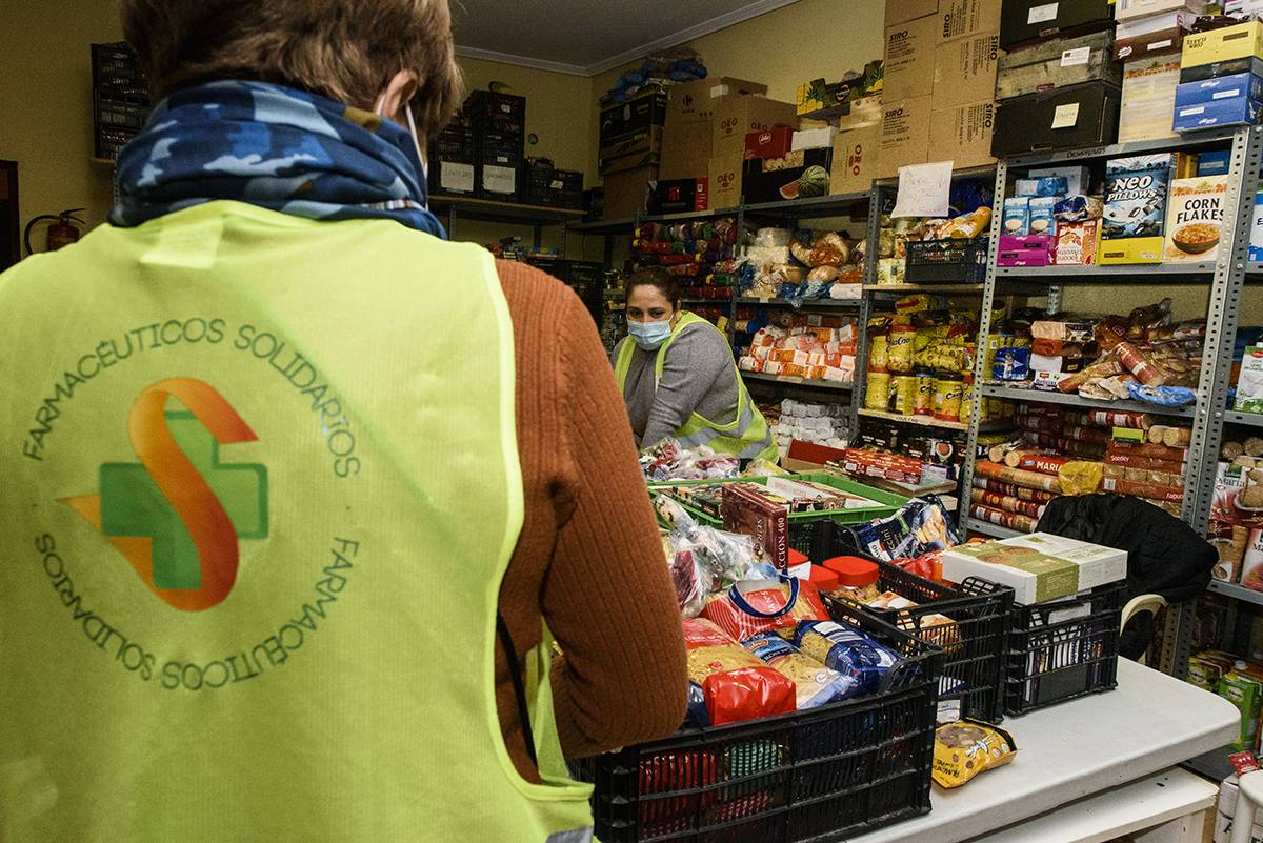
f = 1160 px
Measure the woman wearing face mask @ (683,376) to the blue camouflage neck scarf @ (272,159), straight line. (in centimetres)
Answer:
267.8 centimetres
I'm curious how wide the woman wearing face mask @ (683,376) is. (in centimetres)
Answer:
39.4 centimetres
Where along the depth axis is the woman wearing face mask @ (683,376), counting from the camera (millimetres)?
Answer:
3651 millimetres
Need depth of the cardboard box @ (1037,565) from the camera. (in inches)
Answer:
71.0 inches
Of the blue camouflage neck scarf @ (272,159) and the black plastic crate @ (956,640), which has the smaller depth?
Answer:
The blue camouflage neck scarf
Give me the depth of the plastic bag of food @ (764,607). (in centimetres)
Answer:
170.0 centimetres
